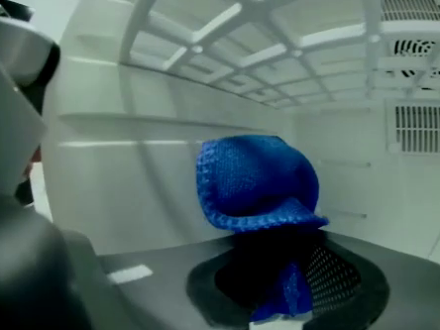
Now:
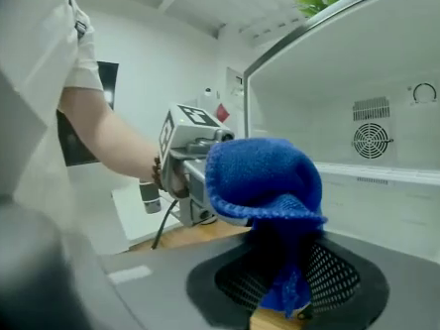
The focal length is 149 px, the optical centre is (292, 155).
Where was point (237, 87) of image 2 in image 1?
hidden
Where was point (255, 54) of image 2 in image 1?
hidden
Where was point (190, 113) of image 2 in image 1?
out of view
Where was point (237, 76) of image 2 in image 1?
hidden
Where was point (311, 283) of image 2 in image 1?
on the gripper
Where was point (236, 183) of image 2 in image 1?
on the gripper
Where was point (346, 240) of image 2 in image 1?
on the gripper
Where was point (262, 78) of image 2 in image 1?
out of view
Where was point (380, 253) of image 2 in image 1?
on the gripper
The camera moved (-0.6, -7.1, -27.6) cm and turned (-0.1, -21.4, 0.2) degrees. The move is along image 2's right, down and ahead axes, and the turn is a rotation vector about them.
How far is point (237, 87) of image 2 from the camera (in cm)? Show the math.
In image 1: hidden, so can't triangulate
Depth ≈ 207.1 cm
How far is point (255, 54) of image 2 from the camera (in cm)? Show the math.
In image 1: hidden, so can't triangulate
Depth ≈ 233.1 cm
